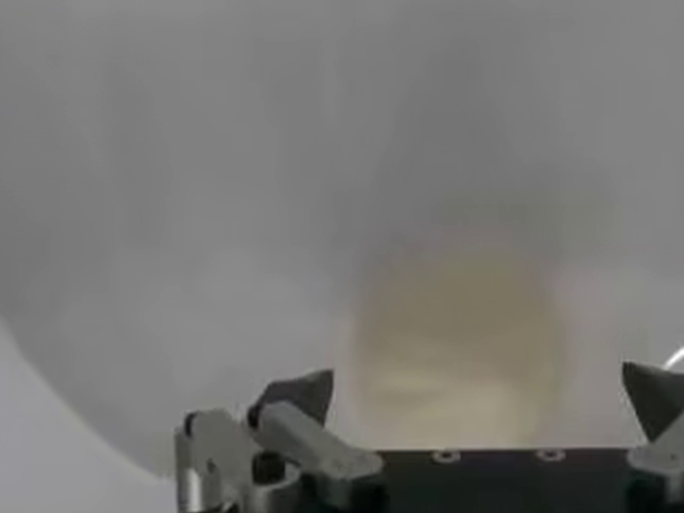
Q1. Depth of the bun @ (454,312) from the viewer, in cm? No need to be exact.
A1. 28

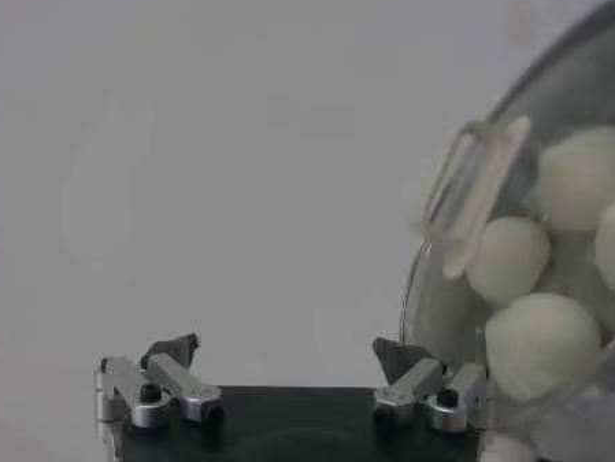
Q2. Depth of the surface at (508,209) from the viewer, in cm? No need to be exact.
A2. 42

